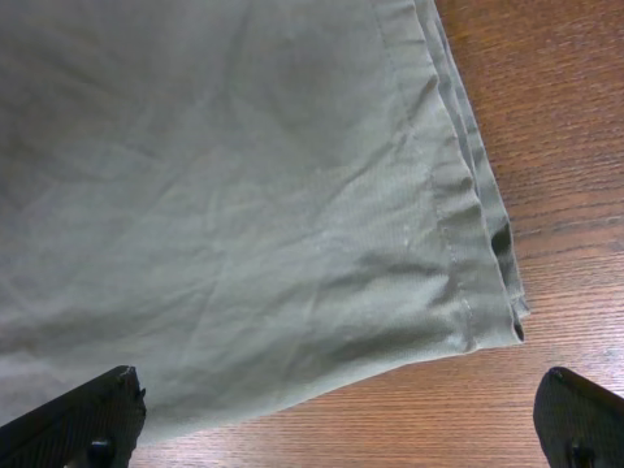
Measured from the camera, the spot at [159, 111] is 0.241 m away.
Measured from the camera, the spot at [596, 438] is 0.071 m away.
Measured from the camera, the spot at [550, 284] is 0.187 m away.
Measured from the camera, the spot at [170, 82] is 0.235 m away.
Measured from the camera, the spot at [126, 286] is 0.271 m away.
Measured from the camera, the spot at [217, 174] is 0.235 m away.
